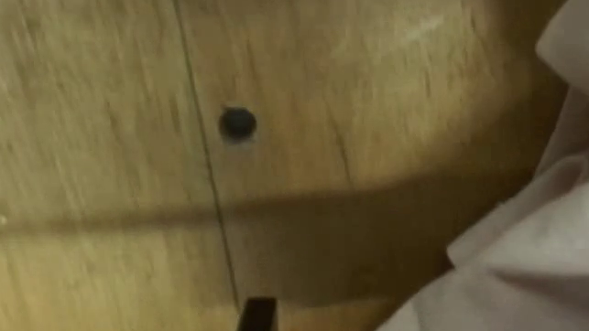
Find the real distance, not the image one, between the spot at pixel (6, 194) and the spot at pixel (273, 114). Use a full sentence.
Going straight from the spot at pixel (6, 194) to the spot at pixel (273, 114) covers 6.9 centimetres.
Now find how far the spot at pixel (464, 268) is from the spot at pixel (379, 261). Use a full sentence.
The estimated distance from the spot at pixel (464, 268) to the spot at pixel (379, 261) is 2.9 centimetres.
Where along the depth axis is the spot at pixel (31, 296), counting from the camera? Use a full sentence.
The image puts the spot at pixel (31, 296) at a depth of 18.1 centimetres.
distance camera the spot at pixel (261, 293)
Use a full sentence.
From the lens, the spot at pixel (261, 293) is about 18.5 centimetres away.
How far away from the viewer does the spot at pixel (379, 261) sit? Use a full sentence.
In this image, the depth of the spot at pixel (379, 261) is roughly 18.4 centimetres.
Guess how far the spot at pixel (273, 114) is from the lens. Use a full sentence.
The z-distance from the camera to the spot at pixel (273, 114) is 17.0 centimetres.
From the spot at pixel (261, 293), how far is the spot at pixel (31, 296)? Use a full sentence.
A straight line from the spot at pixel (261, 293) to the spot at pixel (31, 296) would be 6.1 centimetres long.
